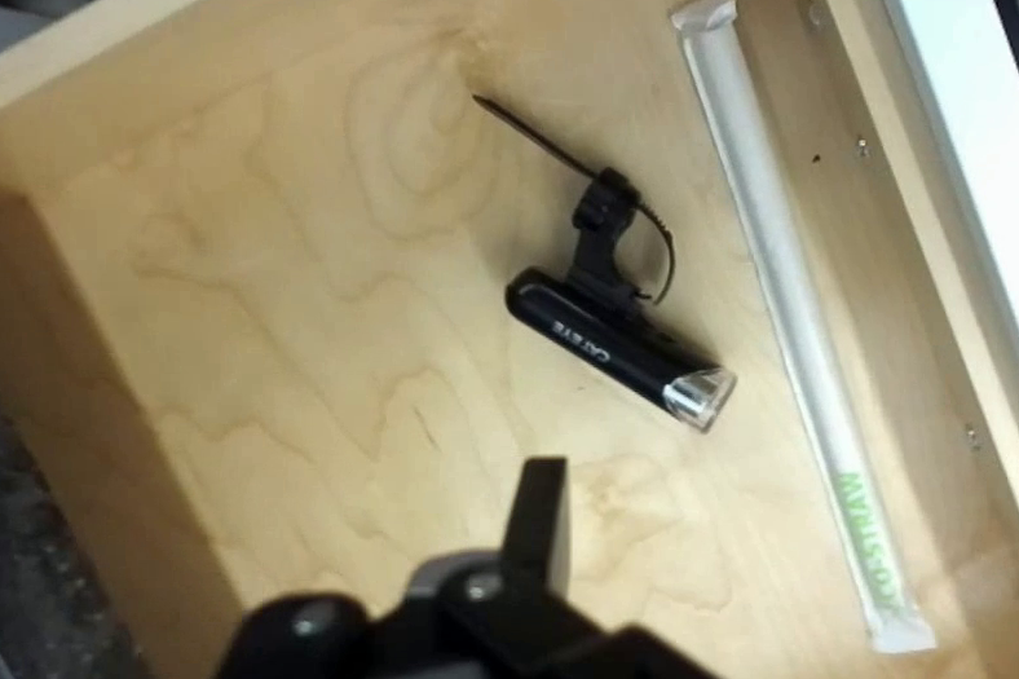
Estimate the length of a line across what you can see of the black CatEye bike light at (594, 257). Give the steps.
Actual size ≈ 6.0 cm
Endpoints: (545, 337), (637, 190)
Size in the image = √((637 − 545)² + (337 − 190)²) = 173 px
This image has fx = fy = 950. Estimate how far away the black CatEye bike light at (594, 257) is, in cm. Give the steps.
Depth = focal length × actual size / size in the image = 950 × 6.0 / 173 = 32.9 cm
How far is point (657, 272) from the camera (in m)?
0.34
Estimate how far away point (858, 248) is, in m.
0.33
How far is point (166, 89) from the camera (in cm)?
32.9
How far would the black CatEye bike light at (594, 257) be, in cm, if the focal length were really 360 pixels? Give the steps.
Depth = focal length × actual size / size in the image = 360 × 6.0 / 173 = 12.5 cm
